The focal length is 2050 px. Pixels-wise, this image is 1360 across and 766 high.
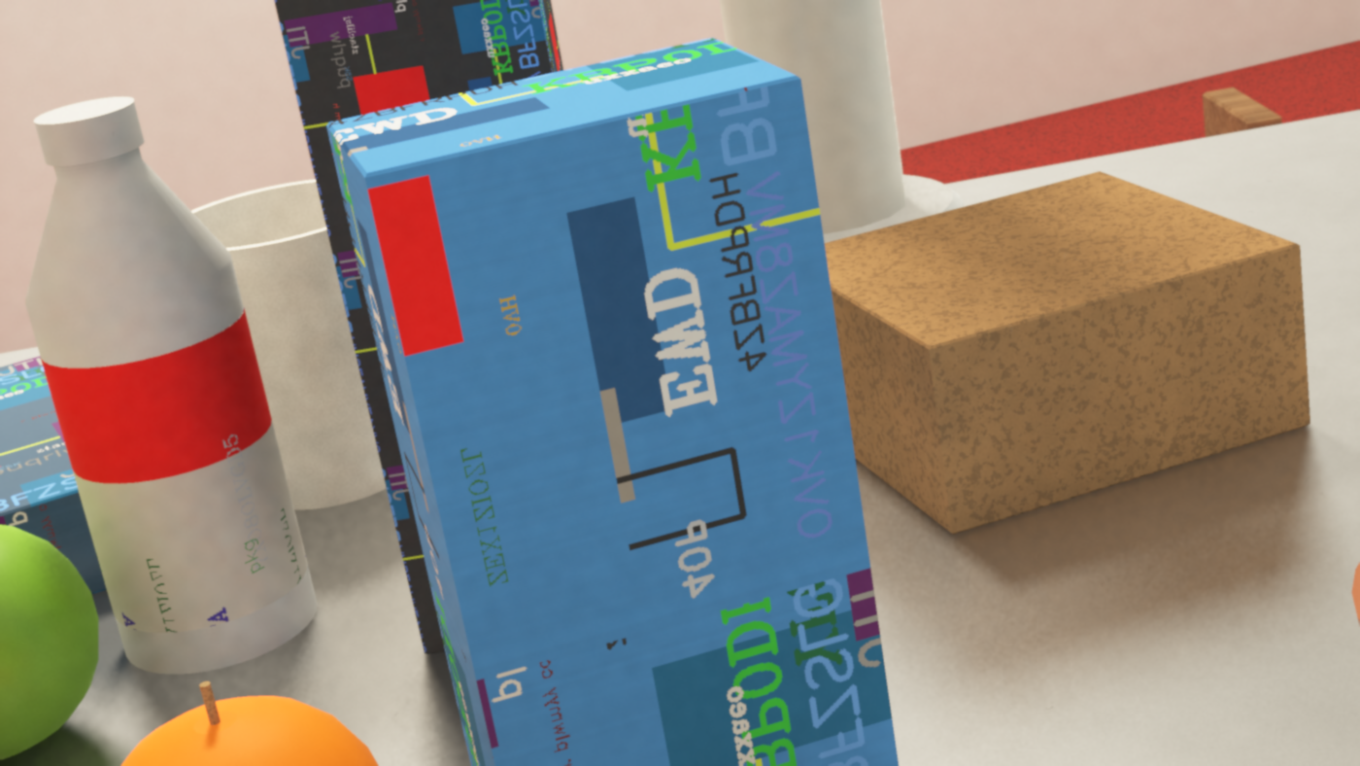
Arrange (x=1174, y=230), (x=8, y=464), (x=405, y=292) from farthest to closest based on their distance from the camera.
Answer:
(x=8, y=464) → (x=1174, y=230) → (x=405, y=292)

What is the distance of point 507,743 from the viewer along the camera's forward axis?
0.496 meters

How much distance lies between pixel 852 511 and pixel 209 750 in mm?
163

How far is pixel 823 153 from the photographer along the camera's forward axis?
854 mm

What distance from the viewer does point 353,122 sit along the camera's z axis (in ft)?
1.636

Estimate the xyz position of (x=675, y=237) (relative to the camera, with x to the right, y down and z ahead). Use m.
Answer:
(-0.001, -0.033, 0.471)

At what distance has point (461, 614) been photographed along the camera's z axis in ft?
1.584

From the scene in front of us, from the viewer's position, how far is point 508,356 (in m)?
0.467

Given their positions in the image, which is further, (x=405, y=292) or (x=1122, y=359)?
(x=1122, y=359)

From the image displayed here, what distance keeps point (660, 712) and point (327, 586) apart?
0.734ft

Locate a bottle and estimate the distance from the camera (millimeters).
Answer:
(161, 406), 622 millimeters

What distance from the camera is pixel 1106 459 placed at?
66.7cm

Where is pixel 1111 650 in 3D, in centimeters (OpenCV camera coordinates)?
(12.0, 7.5, 57.2)

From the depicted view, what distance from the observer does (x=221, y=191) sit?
3.996 metres

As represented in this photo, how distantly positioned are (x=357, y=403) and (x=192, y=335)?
0.136 m

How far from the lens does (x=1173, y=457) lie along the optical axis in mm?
676

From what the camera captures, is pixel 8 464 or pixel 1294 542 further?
pixel 8 464

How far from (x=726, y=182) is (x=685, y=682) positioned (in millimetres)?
125
